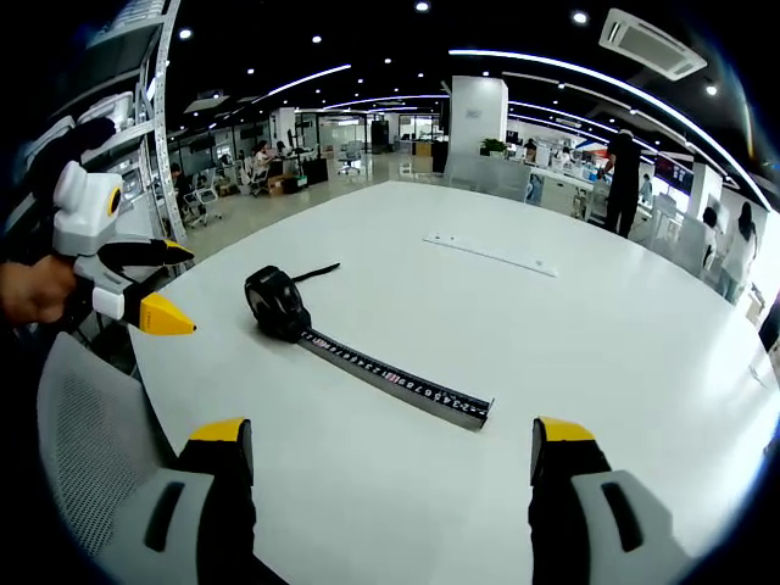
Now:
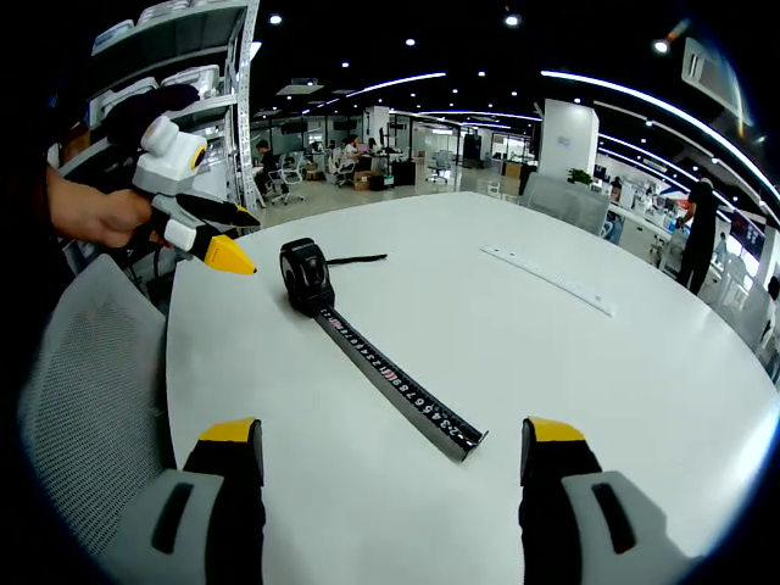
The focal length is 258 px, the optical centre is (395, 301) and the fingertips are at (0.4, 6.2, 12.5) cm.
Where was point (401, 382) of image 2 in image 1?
[405, 380]
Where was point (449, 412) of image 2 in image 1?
[456, 393]
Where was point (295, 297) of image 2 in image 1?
[272, 327]
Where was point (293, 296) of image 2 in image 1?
[267, 326]
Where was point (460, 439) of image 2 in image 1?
[473, 412]
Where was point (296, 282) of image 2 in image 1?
[271, 312]
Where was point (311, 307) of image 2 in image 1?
[293, 334]
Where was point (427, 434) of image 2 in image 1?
[442, 416]
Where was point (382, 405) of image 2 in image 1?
[391, 404]
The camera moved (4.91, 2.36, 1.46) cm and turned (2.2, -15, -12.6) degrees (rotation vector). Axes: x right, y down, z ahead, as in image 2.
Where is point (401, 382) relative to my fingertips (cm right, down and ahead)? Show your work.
In image 1: (405, 380)
Lens distortion: small
With the camera's turn undone = (405, 380) rotated by (-2.2, 15, 12.6) degrees = (455, 402)
Disparity in x = 455 - 401 = 54 px
Pixels from centre = 455 - 395 = 60 px
Depth = (focal length * move right - pixels from centre * move ahead) / disparity = (258 * 4.91 - 60 * 1.46) / 54 = (1266.78 - 87.6) / 54 = 1179.18 / 54 = 21.8 cm
Right of the camera ~ 0.6 cm
Down from the camera ~ 7.1 cm
From the fingertips = (right, down, depth) - fingertips = (0.6, 7.1, 21.8) - (0.4, 6.2, 12.5) = (0.2, 0.9, 9.3) cm
Is that point where the fingertips would close? no
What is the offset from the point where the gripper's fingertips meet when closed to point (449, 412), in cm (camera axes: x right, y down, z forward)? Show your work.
In image 1: (456, 393)
Lens distortion: small
With the camera's turn undone = (456, 393) rotated by (-2.2, 15, 12.6) degrees = (509, 434)
Disparity in x = 509 - 449 = 60 px
Pixels from centre = 509 - 395 = 114 px
Depth = (focal length * move right - pixels from centre * move ahead) / disparity = (258 * 4.91 - 114 * 1.46) / 60 = (1266.78 - 166.44) / 60 = 1100.34 / 60 = 18.3 cm
Right of the camera ~ 4.2 cm
Down from the camera ~ 8.6 cm
From the fingertips = (right, down, depth) - fingertips = (4.2, 8.6, 18.3) - (0.4, 6.2, 12.5) = (3.8, 2.4, 5.8) cm
Is that point where the fingertips would close? no
